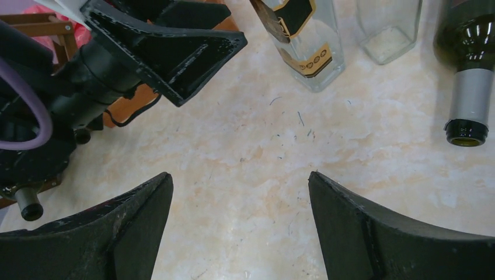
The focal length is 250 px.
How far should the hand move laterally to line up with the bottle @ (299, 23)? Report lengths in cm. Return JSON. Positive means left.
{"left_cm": -6}
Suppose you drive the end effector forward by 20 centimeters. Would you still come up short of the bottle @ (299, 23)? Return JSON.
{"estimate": false}
